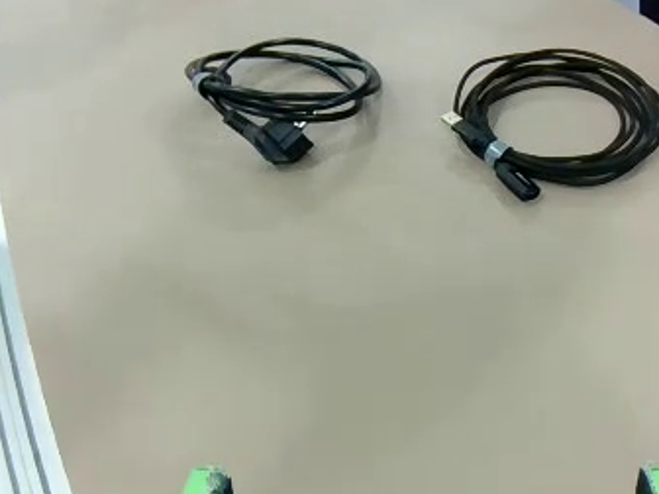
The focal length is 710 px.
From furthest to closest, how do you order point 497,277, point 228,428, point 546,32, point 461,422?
point 546,32 → point 497,277 → point 228,428 → point 461,422

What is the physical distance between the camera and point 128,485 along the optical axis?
1.266ft

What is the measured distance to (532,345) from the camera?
0.395m

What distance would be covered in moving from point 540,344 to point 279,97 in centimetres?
26.4

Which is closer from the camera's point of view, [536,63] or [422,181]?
[422,181]

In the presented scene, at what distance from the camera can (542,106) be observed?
1.761 feet

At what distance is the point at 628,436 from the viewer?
0.345 metres

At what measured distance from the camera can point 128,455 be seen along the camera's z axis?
399mm

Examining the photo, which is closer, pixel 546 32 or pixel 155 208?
pixel 155 208

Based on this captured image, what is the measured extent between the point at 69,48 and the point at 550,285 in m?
0.618

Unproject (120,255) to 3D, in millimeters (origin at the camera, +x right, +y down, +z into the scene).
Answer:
(-157, 4, 514)

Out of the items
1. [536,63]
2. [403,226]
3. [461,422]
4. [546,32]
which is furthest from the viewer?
[546,32]

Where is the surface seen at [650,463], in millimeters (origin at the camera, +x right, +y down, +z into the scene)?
(168, 113, 331)

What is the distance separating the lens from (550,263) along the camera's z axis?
43.3 centimetres

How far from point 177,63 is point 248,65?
8.1cm

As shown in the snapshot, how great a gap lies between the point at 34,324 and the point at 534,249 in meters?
0.357

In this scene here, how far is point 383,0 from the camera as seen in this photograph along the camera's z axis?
689 mm

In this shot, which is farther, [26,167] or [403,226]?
[26,167]

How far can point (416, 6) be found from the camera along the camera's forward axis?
0.668m

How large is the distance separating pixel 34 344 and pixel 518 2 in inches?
20.76

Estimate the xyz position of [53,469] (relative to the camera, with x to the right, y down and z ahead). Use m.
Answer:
(-0.249, 0.190, 0.572)

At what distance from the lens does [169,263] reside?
0.498 metres

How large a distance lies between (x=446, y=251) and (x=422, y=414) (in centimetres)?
11.9
